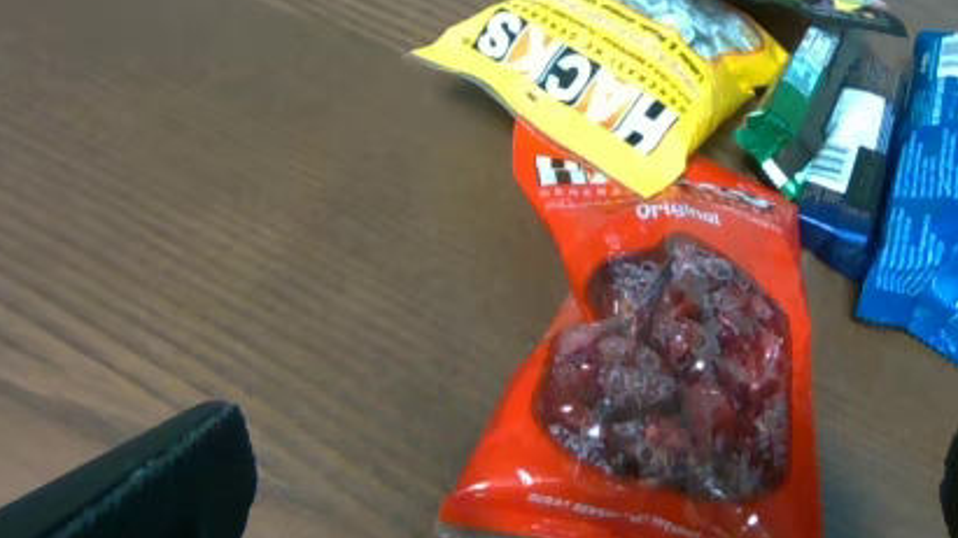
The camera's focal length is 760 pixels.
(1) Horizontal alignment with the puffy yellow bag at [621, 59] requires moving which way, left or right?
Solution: right
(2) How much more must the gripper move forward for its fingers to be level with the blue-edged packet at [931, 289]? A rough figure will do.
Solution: 6 in
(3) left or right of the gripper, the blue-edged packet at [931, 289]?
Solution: right
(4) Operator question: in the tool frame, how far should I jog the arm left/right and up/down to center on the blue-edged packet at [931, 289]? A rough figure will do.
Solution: right 5 in; down 3 in
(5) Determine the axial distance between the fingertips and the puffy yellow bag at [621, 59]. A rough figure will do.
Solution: 8 in
